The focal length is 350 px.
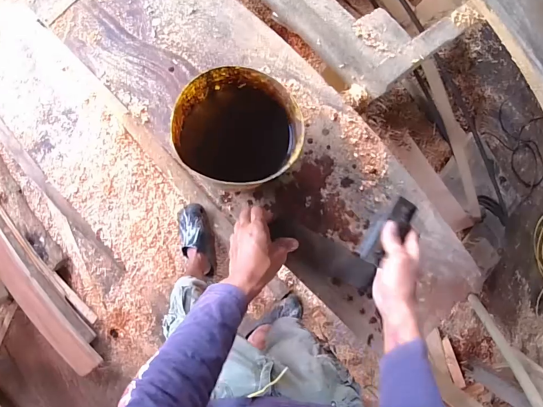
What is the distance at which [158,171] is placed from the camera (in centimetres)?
128.9

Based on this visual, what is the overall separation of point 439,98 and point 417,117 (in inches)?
25.17

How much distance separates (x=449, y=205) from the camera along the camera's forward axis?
42.69 inches

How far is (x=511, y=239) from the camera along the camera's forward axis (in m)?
1.482

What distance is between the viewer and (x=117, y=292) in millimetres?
1267

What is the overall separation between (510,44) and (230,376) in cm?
88.8

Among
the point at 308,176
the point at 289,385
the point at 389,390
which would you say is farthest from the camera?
the point at 308,176

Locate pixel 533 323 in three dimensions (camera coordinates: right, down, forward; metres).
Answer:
(1.467, 0.609, 1.469)

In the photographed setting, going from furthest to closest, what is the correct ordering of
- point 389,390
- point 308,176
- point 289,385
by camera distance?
point 308,176
point 289,385
point 389,390

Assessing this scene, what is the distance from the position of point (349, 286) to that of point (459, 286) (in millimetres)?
251

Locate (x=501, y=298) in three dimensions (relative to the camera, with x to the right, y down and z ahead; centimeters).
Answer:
(117.2, 44.5, 145.7)

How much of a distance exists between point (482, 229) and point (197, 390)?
1056 mm

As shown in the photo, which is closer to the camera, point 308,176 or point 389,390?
point 389,390

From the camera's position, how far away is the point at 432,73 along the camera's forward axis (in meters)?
0.747

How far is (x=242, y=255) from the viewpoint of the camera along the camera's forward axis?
497 millimetres

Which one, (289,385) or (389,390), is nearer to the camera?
(389,390)

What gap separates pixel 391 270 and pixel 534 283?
1674mm

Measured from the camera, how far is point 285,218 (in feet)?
1.996

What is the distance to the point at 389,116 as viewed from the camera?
1.326m

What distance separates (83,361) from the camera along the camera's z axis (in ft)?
3.925

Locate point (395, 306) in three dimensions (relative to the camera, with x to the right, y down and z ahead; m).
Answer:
(0.164, 0.134, 0.430)

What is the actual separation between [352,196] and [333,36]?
0.303 meters
